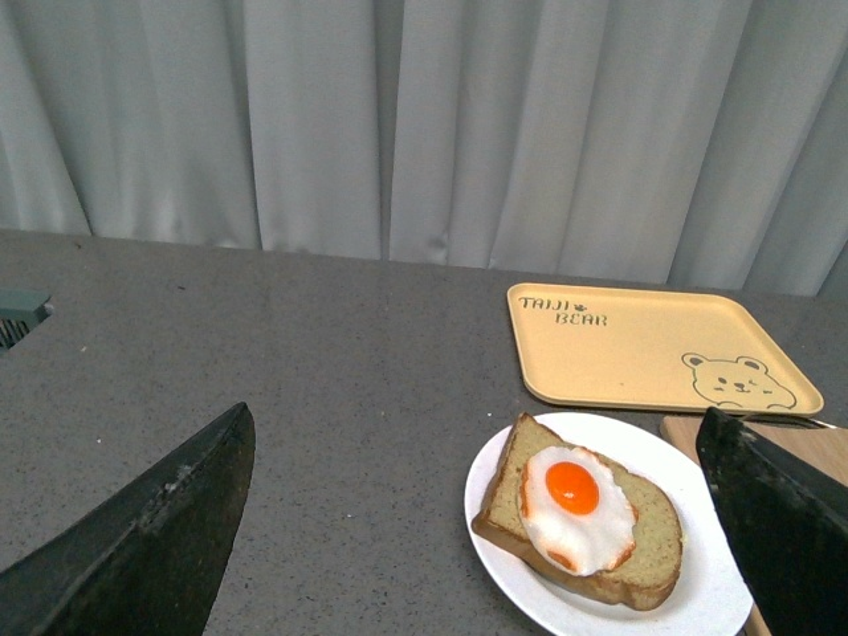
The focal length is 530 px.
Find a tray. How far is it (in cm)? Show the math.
Pixel: (596, 345)
Edge pixels: (515, 342), (788, 358)
Size in pixels = √((788 − 515)² + (358 − 342)²) = 273 px
True size ≈ 31.9 cm
Distance from the camera = focal length × true size / size in pixels = 530 × 31.9 / 273 = 61.9 cm
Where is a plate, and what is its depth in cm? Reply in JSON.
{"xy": [561, 612], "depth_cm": 32.7}
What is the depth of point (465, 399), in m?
0.528
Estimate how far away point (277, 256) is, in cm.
76.8
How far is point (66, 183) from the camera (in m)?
0.740
